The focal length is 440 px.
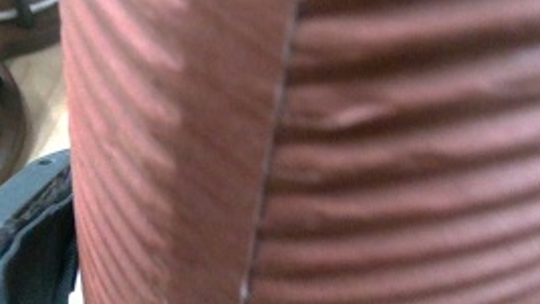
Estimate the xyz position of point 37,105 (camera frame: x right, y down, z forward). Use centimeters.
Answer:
(-11.2, -2.2, 20.5)

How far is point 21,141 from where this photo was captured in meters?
0.188

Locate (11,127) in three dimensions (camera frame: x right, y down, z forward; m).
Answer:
(-0.113, -0.011, 0.186)

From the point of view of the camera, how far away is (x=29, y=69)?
214mm

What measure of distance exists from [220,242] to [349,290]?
14mm

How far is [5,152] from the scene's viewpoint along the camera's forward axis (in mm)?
180

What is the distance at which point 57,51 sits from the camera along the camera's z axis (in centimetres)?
22.3

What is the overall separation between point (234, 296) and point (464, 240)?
24mm

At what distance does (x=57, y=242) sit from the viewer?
70 mm

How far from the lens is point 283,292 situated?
0.045 metres

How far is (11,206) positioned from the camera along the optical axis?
66mm

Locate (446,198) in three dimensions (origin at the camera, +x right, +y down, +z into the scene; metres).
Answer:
(0.016, 0.004, 0.041)

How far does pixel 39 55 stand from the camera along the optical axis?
0.719 feet

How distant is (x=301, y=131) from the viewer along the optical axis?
0.037 metres

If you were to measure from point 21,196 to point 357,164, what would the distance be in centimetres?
5.7

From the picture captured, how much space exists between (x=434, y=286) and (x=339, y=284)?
0.40 inches

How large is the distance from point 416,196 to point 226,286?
0.021m
